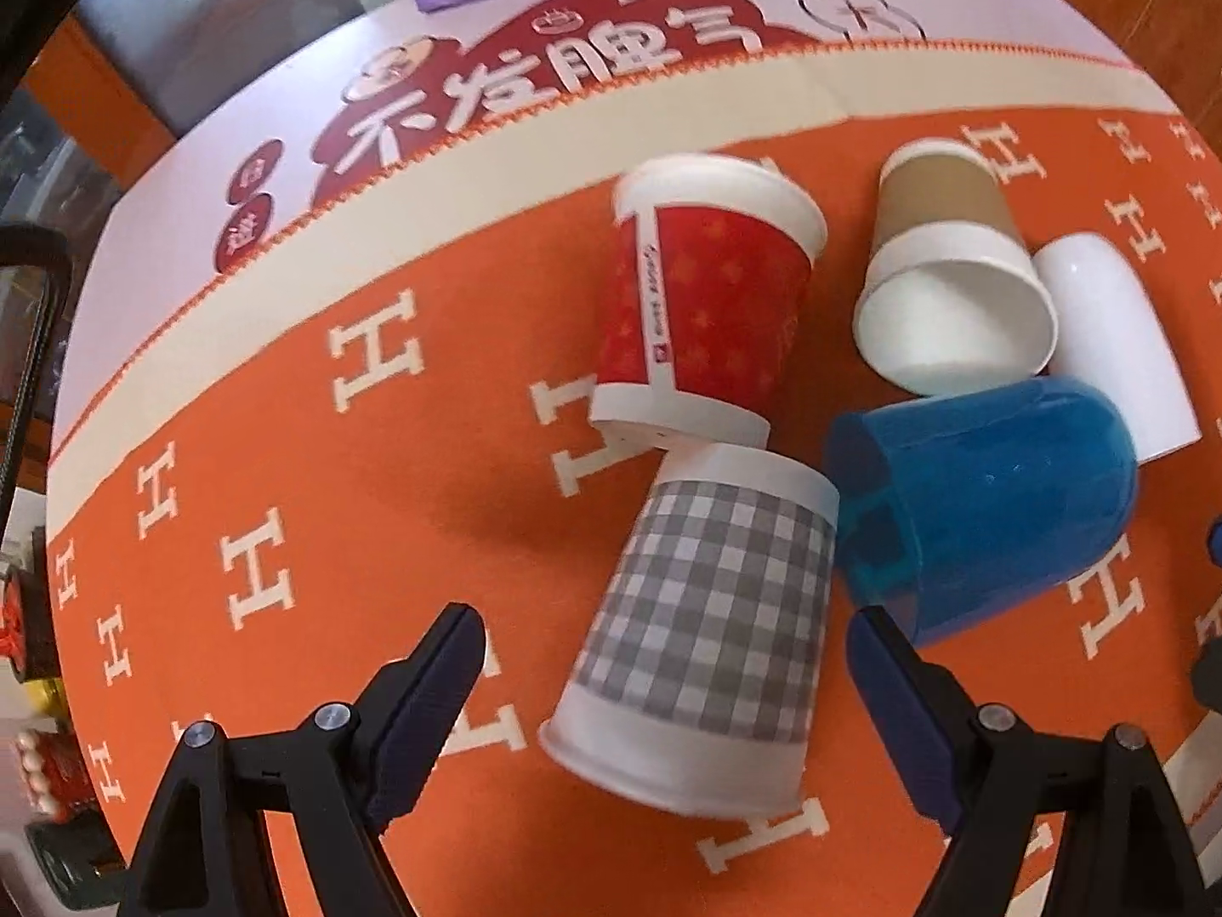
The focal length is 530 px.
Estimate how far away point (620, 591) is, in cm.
14.0
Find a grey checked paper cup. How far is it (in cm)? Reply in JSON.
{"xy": [687, 700], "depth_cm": 11.7}
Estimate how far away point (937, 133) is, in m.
0.244
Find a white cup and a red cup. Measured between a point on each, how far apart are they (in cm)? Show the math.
White cup: pixel (1112, 343), depth ≈ 14.9 cm
Red cup: pixel (720, 239), depth ≈ 14.5 cm
Difference in the image plane ≈ 16.3 cm
Depth difference = 14.9 - 14.5 = 0.4 cm
Straight-line distance = √(difference in the image plane² + depth difference²) = √(16.3² + 0.4²) = 16.3 cm
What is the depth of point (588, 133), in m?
0.245
